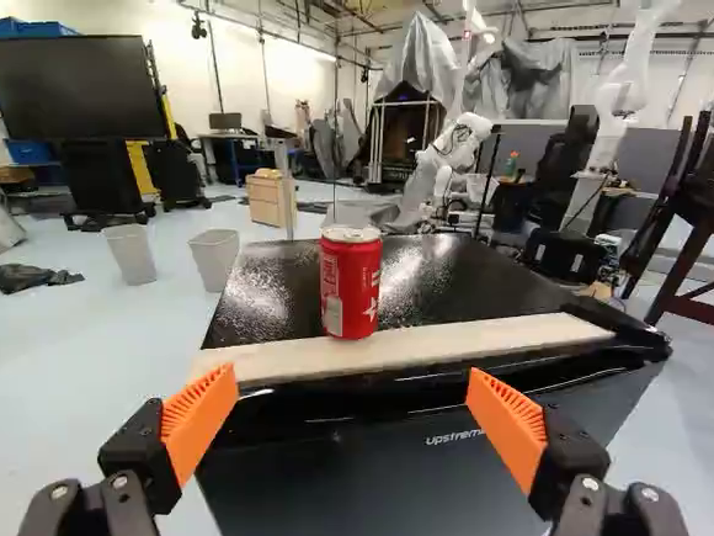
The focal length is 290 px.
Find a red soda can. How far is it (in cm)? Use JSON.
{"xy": [351, 285], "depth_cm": 26.3}
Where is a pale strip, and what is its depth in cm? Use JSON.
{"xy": [442, 343], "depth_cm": 29.9}
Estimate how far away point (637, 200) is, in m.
2.41
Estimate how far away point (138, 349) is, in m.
1.51
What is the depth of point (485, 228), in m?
2.25
